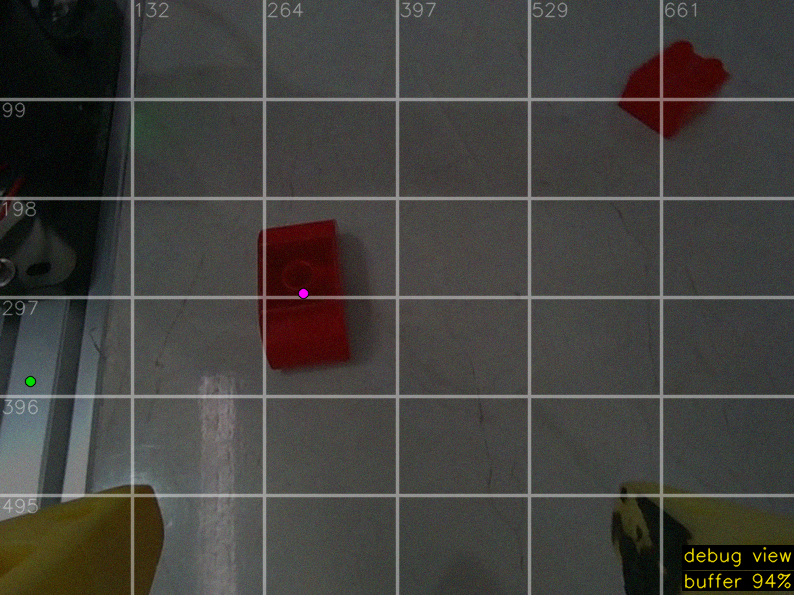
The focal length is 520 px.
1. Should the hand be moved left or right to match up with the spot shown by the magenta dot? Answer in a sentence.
Relative to my fingers, the spot shown by the magenta dot is on my left.
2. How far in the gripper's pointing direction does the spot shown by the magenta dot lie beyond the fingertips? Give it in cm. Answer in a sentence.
The axial distance from the jaws to the spot shown by the magenta dot is 11.6 centimetres.
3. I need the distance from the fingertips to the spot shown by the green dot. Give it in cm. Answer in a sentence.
The separation between the fingertips and the spot shown by the green dot measures 18.8 centimetres.
